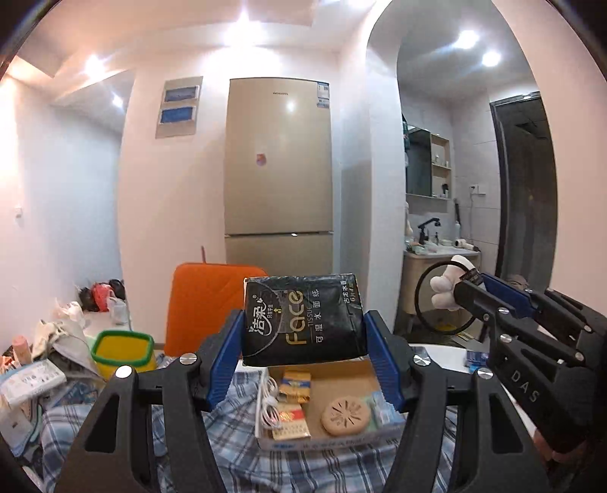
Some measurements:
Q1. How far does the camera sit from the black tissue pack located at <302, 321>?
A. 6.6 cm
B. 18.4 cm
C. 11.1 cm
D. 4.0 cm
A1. C

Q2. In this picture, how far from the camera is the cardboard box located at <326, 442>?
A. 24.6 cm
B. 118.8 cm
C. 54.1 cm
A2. A

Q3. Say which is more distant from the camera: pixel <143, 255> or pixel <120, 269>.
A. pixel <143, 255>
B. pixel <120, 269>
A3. B

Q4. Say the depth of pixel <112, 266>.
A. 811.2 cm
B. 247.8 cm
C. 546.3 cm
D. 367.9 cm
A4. B

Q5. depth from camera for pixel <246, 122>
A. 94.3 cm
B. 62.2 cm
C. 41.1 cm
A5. A

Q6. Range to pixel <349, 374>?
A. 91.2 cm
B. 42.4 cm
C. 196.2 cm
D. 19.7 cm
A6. B

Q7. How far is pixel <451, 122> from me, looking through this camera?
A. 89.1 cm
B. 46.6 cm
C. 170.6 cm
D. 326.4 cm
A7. C

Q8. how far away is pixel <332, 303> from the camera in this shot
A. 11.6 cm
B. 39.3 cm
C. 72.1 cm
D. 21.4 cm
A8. A

